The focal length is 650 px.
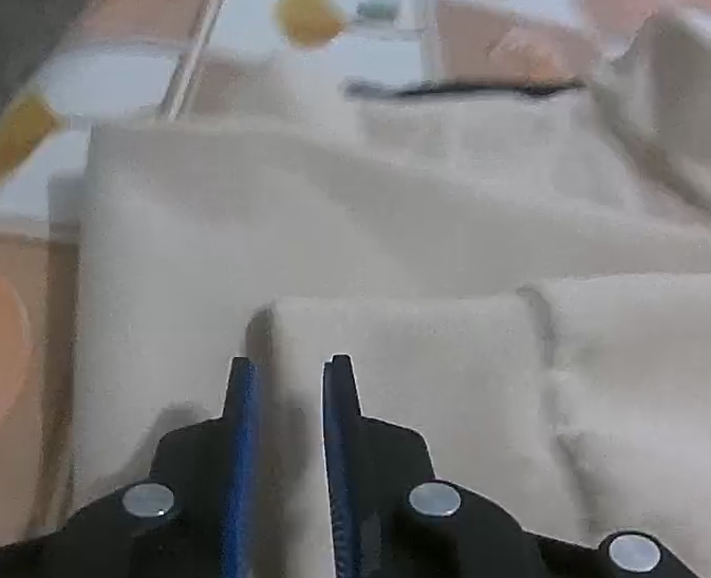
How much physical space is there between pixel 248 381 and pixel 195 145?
0.077 m

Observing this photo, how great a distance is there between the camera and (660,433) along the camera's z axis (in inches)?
6.26

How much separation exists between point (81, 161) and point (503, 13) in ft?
0.764

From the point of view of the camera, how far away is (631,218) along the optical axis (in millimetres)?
199

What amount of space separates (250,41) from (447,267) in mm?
136

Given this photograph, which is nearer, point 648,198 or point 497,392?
point 497,392

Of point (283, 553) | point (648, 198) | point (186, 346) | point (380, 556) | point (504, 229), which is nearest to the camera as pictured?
point (380, 556)

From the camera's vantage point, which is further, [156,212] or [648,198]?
[648,198]

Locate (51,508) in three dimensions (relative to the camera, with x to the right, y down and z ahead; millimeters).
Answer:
(-67, 51, 130)

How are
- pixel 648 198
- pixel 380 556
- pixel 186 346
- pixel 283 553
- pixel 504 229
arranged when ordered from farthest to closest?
1. pixel 648 198
2. pixel 504 229
3. pixel 186 346
4. pixel 283 553
5. pixel 380 556

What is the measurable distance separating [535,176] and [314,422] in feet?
0.418

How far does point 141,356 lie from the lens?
138 millimetres

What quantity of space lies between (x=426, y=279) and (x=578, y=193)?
84 millimetres

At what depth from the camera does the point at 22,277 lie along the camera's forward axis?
162 mm

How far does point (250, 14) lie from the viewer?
0.258 metres

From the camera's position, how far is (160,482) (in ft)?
0.282

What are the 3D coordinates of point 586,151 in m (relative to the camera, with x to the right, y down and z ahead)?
(0.089, -0.050, 0.233)

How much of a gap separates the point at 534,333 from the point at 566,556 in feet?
0.293

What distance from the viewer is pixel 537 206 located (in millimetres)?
187

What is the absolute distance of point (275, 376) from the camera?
0.461 feet

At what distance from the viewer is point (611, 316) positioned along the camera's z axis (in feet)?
0.562

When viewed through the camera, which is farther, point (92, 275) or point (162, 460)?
point (92, 275)

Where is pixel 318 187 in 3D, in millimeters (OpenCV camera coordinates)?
(-10, -26, 169)
